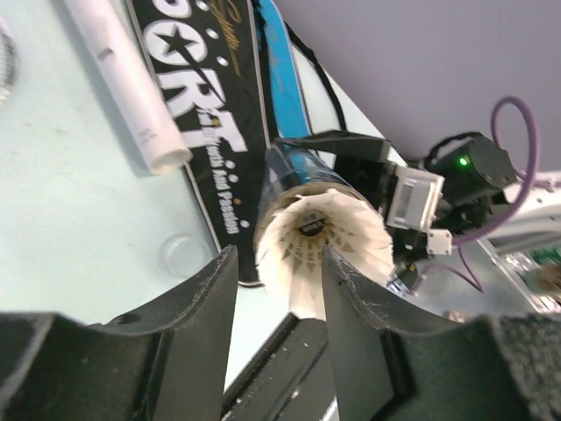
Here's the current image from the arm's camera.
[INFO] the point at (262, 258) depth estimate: 16 centimetres
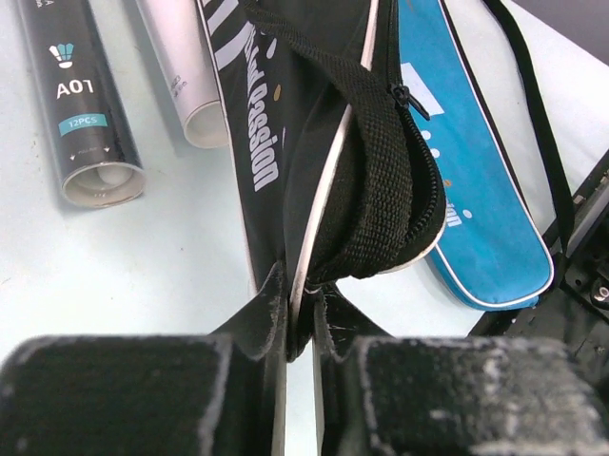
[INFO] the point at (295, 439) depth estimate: 29 centimetres
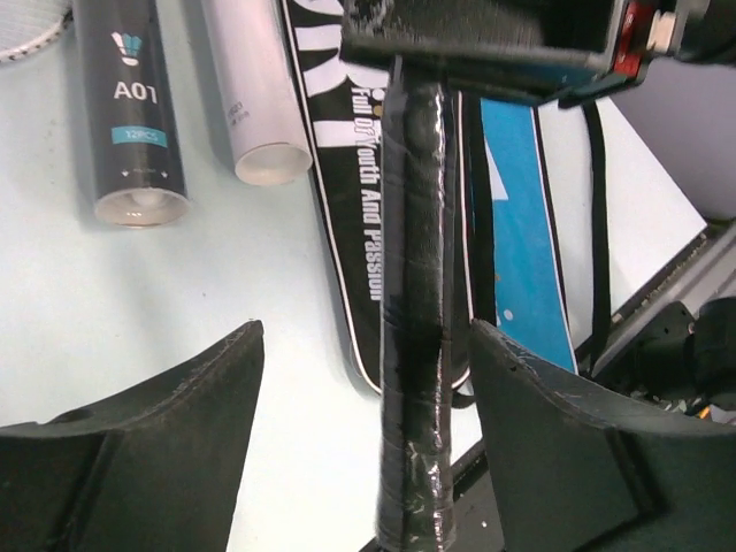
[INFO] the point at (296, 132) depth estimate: 37 centimetres
